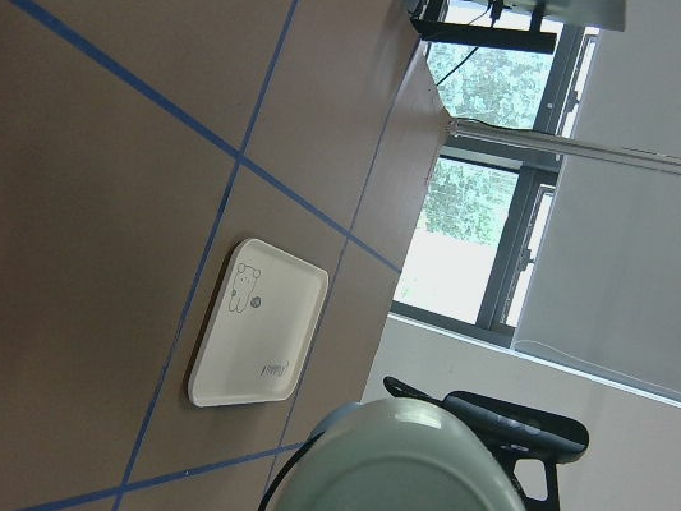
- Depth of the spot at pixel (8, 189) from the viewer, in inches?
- 17.6 in or so.
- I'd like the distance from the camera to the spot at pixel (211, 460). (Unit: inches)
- 32.6 in or so.
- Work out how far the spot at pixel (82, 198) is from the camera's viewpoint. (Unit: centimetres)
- Its depth is about 51.1 cm.
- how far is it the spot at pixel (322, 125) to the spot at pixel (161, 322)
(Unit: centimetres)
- That's roughly 37.7 cm.
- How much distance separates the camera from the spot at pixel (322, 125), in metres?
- Roughly 0.863 m.
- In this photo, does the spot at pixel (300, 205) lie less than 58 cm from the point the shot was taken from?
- nope
